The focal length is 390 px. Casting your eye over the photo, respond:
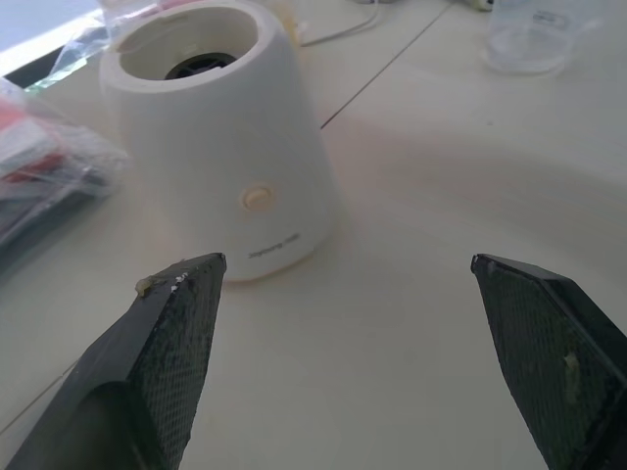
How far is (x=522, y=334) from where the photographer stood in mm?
78

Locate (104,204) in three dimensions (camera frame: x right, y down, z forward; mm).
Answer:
(-199, -30, 370)

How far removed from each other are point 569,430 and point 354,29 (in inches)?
20.51

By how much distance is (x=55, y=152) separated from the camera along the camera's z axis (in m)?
0.345

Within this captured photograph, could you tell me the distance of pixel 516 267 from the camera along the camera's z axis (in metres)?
0.083

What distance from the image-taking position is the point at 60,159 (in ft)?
1.131

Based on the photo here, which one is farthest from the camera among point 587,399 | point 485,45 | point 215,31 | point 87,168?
point 485,45

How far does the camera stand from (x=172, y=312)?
67mm

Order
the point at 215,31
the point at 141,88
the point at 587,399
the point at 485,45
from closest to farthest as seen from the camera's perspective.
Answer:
the point at 587,399 < the point at 141,88 < the point at 215,31 < the point at 485,45

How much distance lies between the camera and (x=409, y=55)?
44.4 cm

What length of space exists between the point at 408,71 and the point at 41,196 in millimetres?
382

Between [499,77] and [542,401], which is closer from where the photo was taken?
[542,401]

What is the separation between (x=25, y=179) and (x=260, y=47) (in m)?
0.270

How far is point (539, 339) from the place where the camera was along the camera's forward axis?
0.072 meters

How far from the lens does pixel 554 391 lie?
6.8 cm

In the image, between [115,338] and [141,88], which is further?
[141,88]

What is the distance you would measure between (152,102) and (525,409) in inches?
7.53

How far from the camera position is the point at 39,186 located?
33.9 centimetres

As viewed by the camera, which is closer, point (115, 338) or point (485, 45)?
point (115, 338)

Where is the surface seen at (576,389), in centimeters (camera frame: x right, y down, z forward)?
(4.3, 2.5, 6.3)

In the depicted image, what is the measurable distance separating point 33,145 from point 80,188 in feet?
0.191

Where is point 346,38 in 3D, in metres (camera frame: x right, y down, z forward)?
(0.042, -0.247, 0.483)
